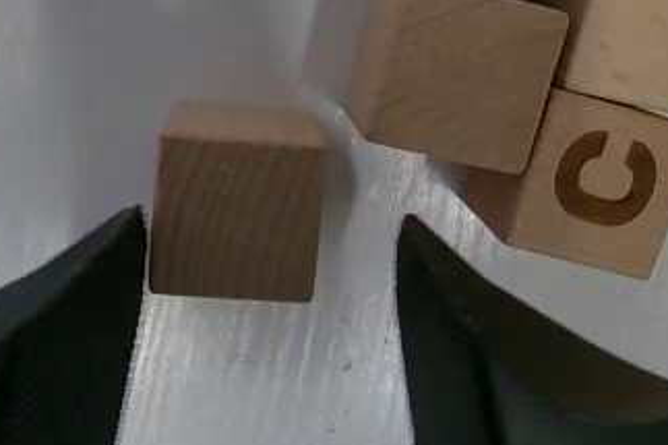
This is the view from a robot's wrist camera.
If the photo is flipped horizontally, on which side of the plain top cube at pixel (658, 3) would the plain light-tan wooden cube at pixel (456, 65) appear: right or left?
right
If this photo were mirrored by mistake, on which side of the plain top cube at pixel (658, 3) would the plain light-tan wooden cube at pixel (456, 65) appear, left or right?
right
